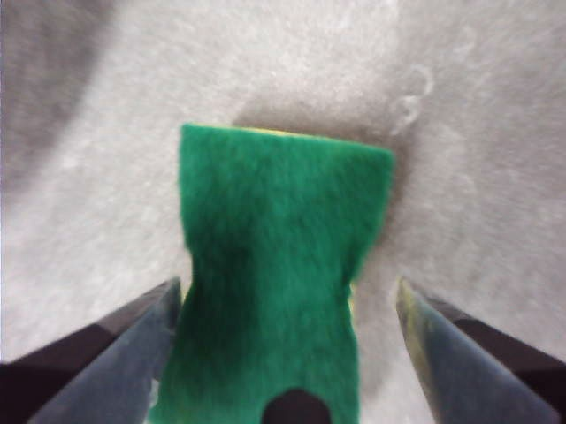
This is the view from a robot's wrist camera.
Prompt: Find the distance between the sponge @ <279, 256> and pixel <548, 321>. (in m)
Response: Around 0.108 m, point to point.

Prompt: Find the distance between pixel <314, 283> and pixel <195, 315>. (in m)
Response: Around 0.039 m, point to point.

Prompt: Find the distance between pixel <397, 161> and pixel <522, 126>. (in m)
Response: Around 0.049 m, point to point.

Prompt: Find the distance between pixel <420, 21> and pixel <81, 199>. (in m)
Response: Around 0.153 m, point to point.

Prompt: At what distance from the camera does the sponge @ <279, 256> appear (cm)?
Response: The depth is 12.2 cm.

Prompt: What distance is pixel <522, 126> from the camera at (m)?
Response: It's 0.154 m away.

